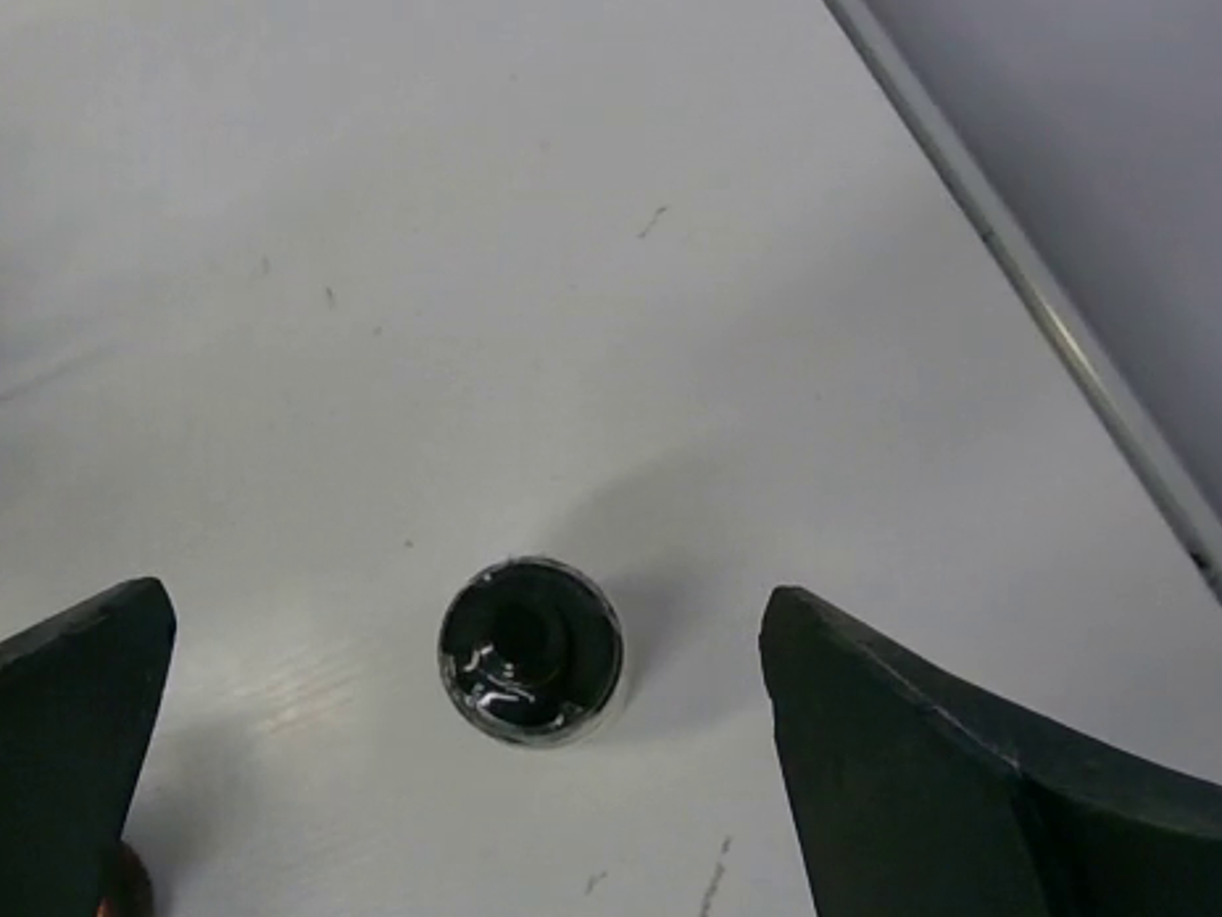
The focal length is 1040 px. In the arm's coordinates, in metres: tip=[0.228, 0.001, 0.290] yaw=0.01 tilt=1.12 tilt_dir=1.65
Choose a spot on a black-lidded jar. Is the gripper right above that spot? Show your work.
Black-lidded jar: pixel (533, 636)
Going straight down, the gripper lands at: (570, 674)
Offset right in the picture ≈ -0.011 m
Offset up in the picture ≈ 0.011 m
Picture right, in the arm's axes = (cos(yaw), sin(yaw)) = (cos(0.01), sin(0.01)) = (1.000, 0.010)
Picture up, in the arm's axes = (-sin(yaw), cos(yaw)) = (-0.010, 1.000)
Move = offset right × picture right + offset up × picture up = -0.011 × (1.000, 0.010) + 0.011 × (-0.010, 1.000) = (-0.011, 0.011) m
Goal = tip + move = (0.228, 0.001) + (-0.011, 0.011) = (0.217, 0.012) m
Distance to move = √((-0.011)² + 0.011²) = 0.016 m
Lined up (within 0.02 m)? 0.016 < 0.02, so yes
